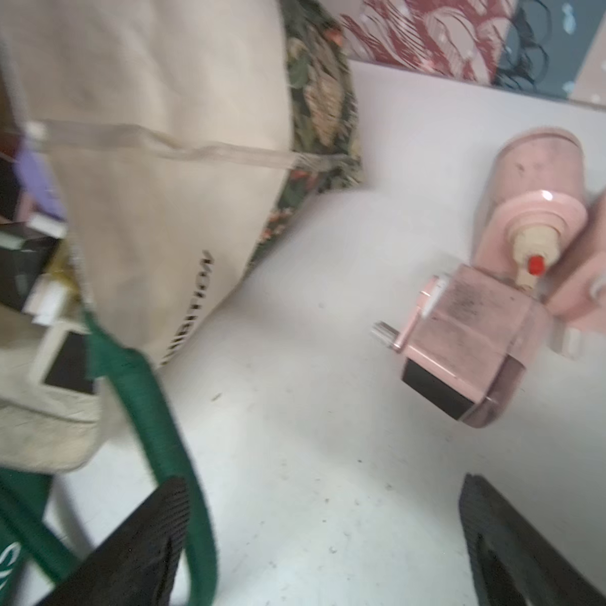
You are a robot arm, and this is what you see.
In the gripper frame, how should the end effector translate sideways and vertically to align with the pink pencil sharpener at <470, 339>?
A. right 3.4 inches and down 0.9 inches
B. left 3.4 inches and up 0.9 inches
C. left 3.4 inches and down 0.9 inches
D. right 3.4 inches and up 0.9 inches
A
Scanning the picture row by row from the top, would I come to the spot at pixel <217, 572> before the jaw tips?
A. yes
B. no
B
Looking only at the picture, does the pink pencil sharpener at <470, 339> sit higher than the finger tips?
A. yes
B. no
A
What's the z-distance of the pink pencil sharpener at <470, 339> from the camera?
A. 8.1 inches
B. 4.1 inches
A
